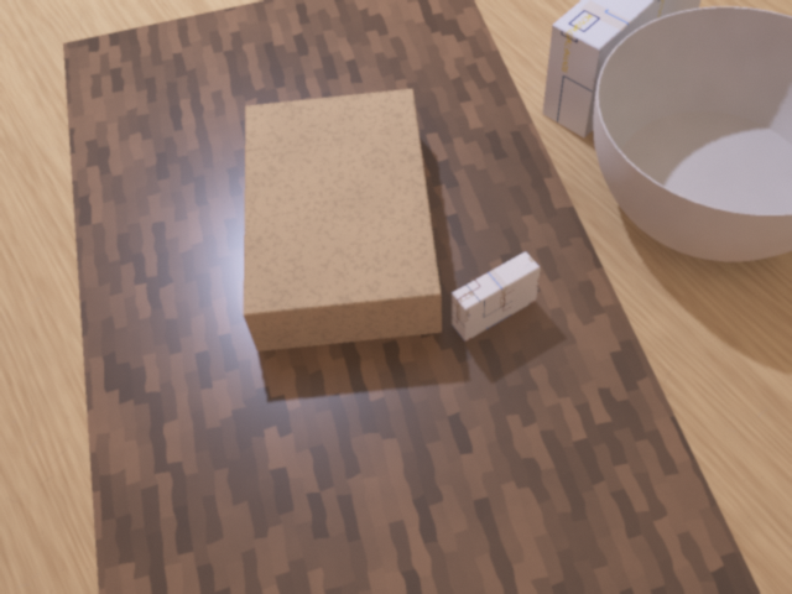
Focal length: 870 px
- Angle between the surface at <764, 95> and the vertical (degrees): 27
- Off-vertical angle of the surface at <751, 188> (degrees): 90
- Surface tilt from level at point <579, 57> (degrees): 90
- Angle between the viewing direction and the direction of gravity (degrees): 33
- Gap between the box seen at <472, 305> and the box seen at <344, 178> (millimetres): 8
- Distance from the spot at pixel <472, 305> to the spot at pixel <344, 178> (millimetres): 134
